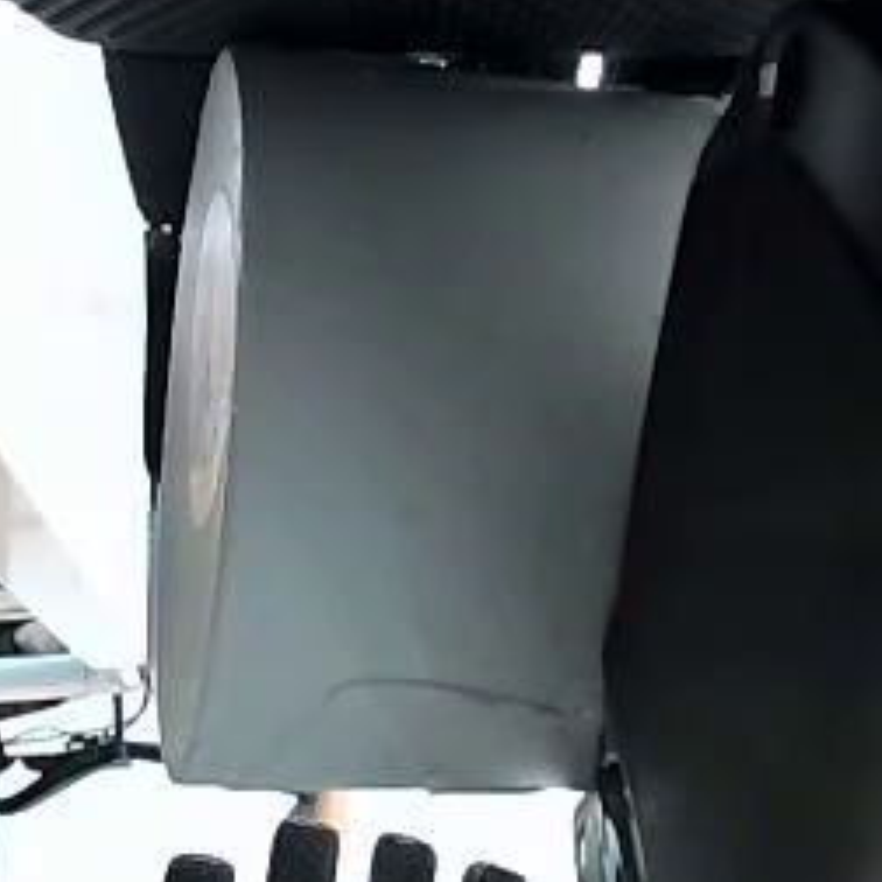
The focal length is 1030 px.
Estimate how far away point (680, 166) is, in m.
0.077
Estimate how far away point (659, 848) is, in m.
0.067
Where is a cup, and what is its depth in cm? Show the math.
Location: (432, 407)
Opposite edges: (371, 790), (463, 75)
Apparent span = √((463 − 371)² + (790 − 75)²) = 721 px
Actual span ≈ 5.4 cm
Distance from the camera = focal length × actual span ÷ apparent span = 1030 × 5.4 ÷ 721 = 7.7 cm
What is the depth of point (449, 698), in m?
0.076
